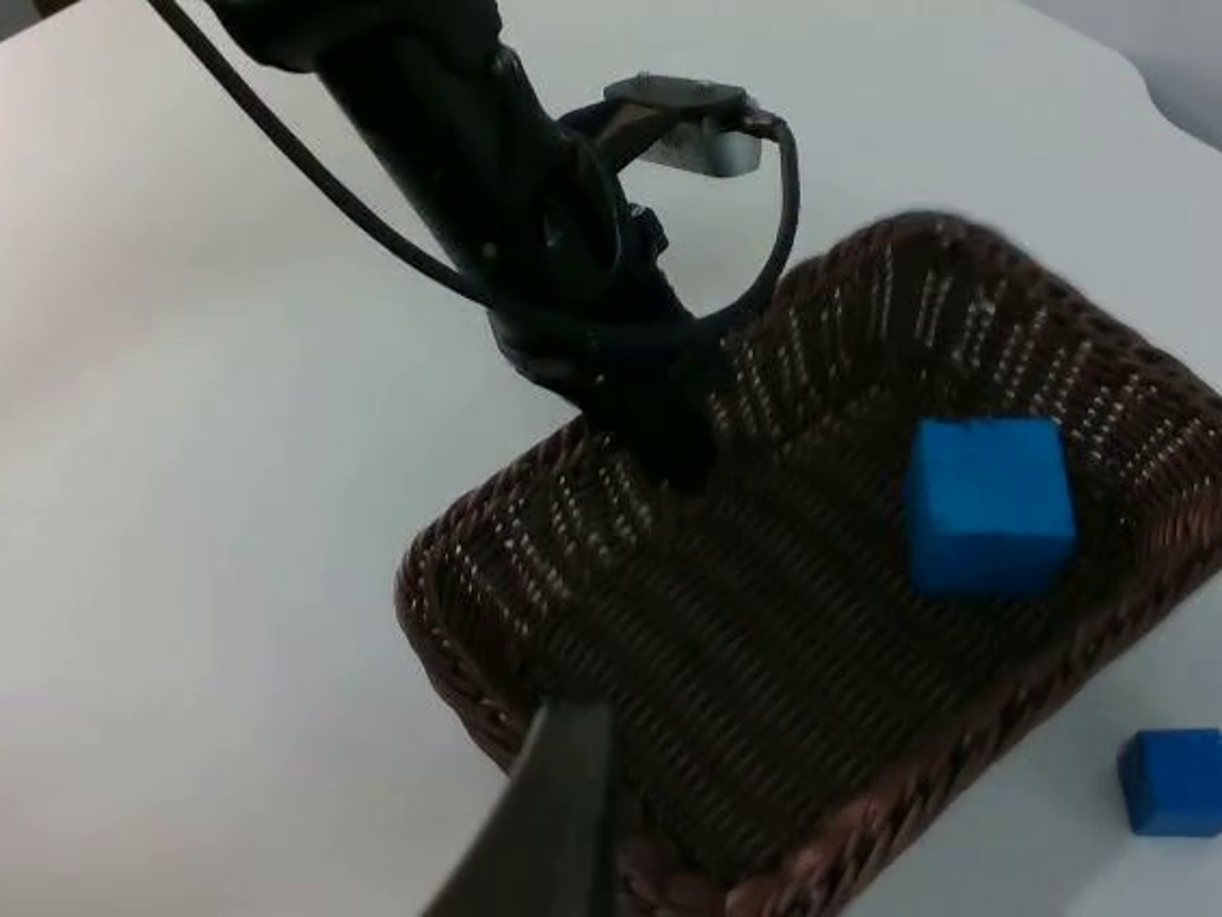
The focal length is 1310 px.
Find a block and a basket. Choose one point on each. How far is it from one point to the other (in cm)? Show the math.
Block: at (991, 515), depth ≈ 47.6 cm
Basket: at (807, 706), depth ≈ 49.6 cm
Offset in the image plane ≈ 9.6 cm
Depth offset = 49.6 - 47.6 = 2.0 cm
Distance = √(offset in the image plane² + depth offset²) = √(9.6² + 2.0²) = 9.8 cm
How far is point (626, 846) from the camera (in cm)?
42.2
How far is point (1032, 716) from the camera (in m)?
0.433
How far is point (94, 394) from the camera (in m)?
0.624
